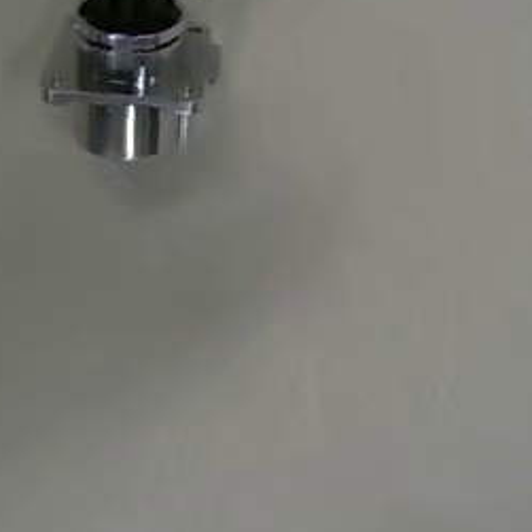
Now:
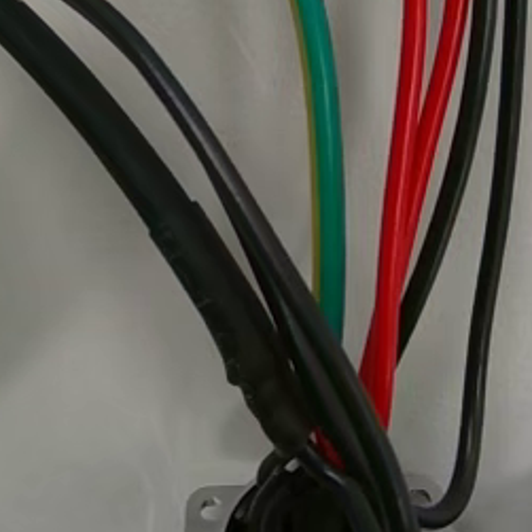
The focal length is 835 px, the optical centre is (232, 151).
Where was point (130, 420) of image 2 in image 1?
out of view
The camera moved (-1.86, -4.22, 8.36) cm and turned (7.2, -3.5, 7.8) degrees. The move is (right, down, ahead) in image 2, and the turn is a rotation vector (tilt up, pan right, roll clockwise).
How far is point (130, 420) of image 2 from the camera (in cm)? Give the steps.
Match in image 1: out of view, so can't triangulate
Estimated depth ≈ 11.1 cm
